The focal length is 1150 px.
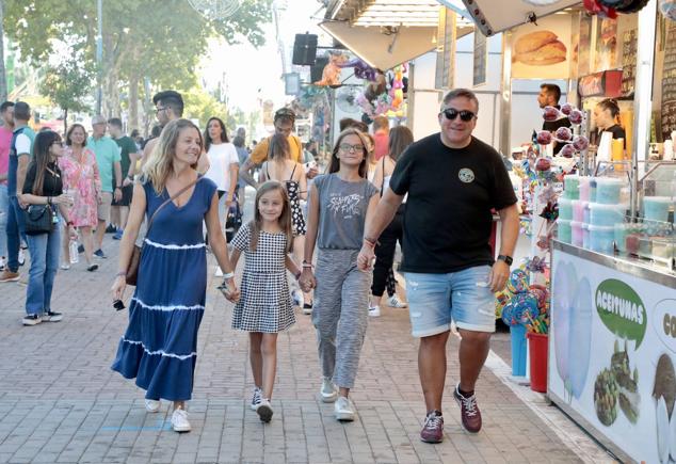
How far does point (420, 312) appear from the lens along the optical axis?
6.29m

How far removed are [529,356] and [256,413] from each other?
1963 millimetres

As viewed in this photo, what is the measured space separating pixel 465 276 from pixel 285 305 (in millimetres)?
1221

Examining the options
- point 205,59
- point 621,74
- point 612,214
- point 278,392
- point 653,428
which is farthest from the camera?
point 205,59

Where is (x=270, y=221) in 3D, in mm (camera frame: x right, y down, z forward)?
(-408, -64, 6930)

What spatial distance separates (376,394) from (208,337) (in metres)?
2.46

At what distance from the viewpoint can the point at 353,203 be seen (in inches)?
278

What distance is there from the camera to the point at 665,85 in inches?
520

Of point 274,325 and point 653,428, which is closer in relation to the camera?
point 653,428

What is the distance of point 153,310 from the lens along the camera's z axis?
20.8ft

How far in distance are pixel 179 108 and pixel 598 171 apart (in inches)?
173

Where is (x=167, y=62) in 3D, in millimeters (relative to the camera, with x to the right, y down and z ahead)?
(-8583, -8556, 58000)

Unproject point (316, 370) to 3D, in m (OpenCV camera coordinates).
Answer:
(-0.16, 0.99, 8.21)

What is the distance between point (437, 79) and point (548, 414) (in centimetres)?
718

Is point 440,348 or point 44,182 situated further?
point 44,182

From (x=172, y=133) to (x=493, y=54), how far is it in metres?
10.8

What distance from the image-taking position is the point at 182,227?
249 inches

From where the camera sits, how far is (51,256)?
10.1 m

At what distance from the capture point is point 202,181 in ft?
21.2

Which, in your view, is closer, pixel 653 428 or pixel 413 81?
pixel 653 428

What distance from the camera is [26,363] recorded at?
8.25 meters

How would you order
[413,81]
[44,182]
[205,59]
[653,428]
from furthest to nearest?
[205,59] → [413,81] → [44,182] → [653,428]

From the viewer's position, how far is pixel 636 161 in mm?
6312
